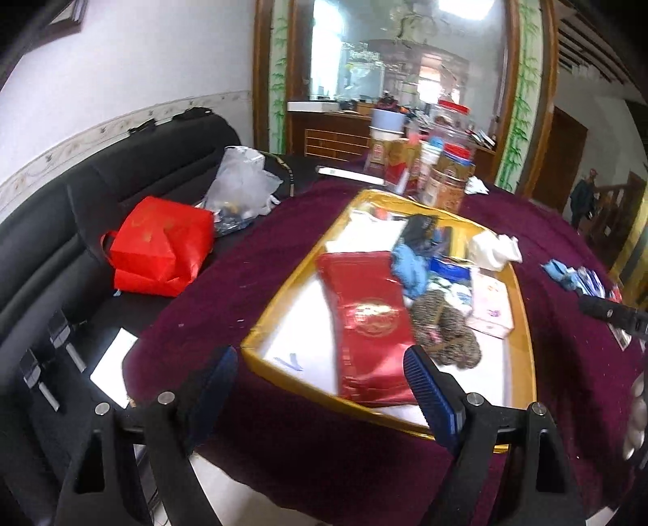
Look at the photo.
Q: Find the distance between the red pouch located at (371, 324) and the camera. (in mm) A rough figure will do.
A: 191
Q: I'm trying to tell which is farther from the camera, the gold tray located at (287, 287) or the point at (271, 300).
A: point at (271, 300)
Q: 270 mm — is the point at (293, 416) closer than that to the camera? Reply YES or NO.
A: YES
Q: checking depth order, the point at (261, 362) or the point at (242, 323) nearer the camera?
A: point at (261, 362)
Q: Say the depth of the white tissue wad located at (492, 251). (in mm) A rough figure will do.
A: 261
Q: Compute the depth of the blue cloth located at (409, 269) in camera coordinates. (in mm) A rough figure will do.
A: 229
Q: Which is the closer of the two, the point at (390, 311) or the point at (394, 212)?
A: point at (390, 311)
